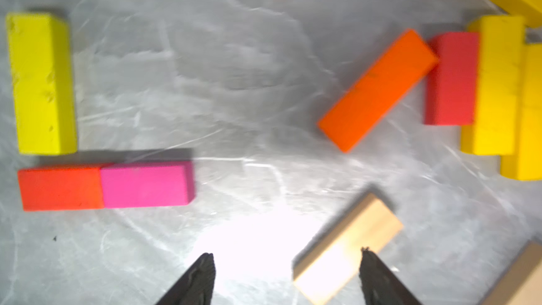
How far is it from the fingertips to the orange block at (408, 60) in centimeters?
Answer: about 14.6 cm
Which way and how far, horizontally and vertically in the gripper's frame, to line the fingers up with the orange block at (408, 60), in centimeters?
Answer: 8.8 cm to the right; 7.2 cm up
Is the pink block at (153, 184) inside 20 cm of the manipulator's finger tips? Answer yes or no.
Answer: yes
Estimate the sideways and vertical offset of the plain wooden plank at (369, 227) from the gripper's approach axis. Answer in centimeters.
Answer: 6.6 cm to the right; 3.2 cm down
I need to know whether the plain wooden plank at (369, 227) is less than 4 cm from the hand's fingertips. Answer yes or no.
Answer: no
